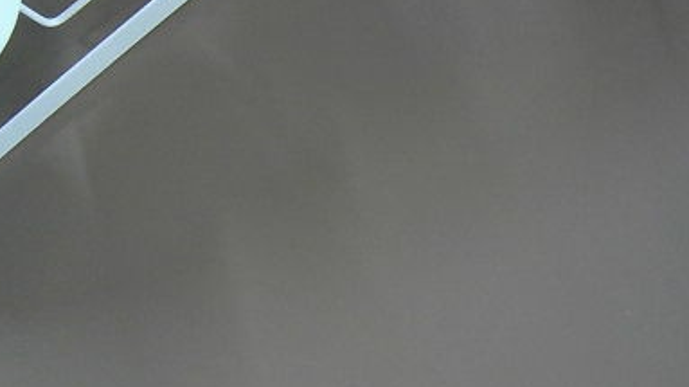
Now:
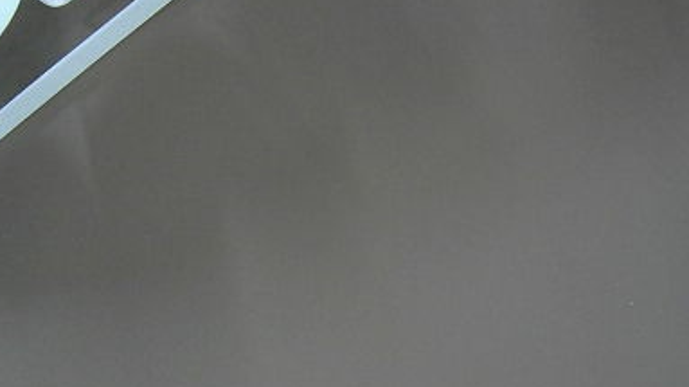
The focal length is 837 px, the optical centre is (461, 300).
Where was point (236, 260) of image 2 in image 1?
[235, 274]
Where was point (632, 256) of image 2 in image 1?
[629, 264]
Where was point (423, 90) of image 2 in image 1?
[418, 103]
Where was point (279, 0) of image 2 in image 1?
[274, 15]
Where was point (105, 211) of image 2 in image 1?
[104, 228]
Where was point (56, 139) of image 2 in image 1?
[55, 157]
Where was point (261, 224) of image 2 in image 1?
[260, 238]
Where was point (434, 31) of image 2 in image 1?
[428, 43]
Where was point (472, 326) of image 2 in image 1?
[470, 337]
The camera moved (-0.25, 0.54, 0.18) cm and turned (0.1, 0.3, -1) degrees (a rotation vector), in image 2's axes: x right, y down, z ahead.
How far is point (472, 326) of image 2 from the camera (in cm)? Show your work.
Match in image 1: (470, 337)
Lens distortion: small
Corrected for the turn = (470, 337) rotated by (-0.1, -0.3, 1) degrees = (465, 339)
Parallax in y = 339 - 326 = 13 px
Pixels from centre = 339 - 300 = 39 px
Depth = (focal length * move down - pixels from centre * move ahead) / parallax = (837 * 0.54 - 39 * 0.18) / 13 = (451.98 - 7.02) / 13 = 444.96 / 13 = 34.2 cm
